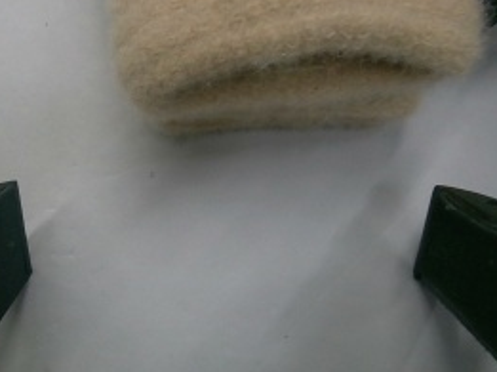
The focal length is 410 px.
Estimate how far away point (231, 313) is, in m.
0.092
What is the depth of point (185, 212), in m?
0.102
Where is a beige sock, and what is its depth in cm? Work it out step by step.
Location: (244, 54)
Edges: (117, 57), (478, 57)
Span in the image = 478 - 117 = 361 px
Actual span ~ 7.3 cm
Distance from the camera = focal length * actual span / span in the image = 410 * 7.3 / 361 = 8.3 cm
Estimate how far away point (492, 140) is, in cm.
11.3
